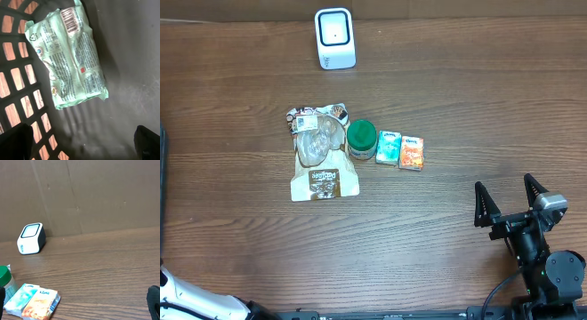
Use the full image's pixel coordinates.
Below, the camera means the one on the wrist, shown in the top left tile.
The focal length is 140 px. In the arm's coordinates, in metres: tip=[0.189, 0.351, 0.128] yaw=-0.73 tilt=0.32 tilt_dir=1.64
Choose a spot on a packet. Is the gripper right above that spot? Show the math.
Packet: at (72, 57)
Going straight down, the gripper lands at: (95, 95)
Gap right in the picture ≈ -0.031 m
Gap up in the picture ≈ 0.041 m
Picture right, in the arm's axes = (cos(yaw), sin(yaw)) = (cos(-0.73), sin(-0.73)) = (0.745, -0.667)
Picture up, in the arm's axes = (-sin(yaw), cos(yaw)) = (0.667, 0.745)
Move = gap right * picture right + gap up * picture up = -0.031 * (0.745, -0.667) + 0.041 * (0.667, 0.745) = (0.004, 0.051) m
Target = tip + move = (0.189, 0.351) + (0.004, 0.051) = (0.193, 0.402) m
Length of the move = sqrt(0.004^2 + 0.051^2) = 0.051 m
Lined up (within 0.02 m)? 0.051 >= 0.02, so no
